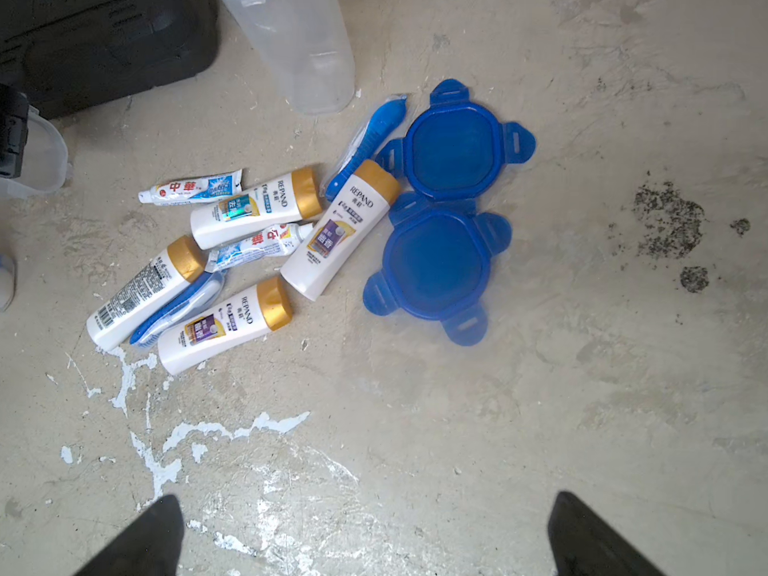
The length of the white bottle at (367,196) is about 5 in.
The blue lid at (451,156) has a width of 3 in.
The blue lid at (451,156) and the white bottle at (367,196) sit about 3 in from each other.
